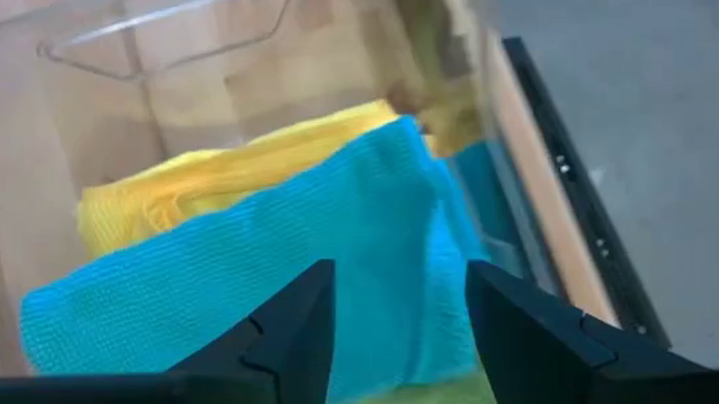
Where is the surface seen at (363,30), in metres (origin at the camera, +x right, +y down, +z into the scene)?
(0.002, -0.089, 0.228)

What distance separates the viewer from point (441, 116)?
219 millimetres

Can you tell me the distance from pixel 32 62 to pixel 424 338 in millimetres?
243

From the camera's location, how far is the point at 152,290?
0.142m

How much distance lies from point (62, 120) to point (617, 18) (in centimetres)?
97.6

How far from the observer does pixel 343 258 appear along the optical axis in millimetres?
146

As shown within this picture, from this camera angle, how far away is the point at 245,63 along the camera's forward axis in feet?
0.748

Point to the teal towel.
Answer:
[278, 286]

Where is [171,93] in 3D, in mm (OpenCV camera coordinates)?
(-97, -56, 227)

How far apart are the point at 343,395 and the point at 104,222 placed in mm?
109

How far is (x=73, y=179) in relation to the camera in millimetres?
223

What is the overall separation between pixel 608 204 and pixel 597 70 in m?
0.268

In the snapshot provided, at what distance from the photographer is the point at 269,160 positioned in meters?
0.187

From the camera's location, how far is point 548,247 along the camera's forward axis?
0.209 meters

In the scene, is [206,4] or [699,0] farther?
[699,0]

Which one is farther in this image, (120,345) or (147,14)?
(147,14)

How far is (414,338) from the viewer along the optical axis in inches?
5.60

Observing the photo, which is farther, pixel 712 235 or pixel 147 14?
pixel 712 235
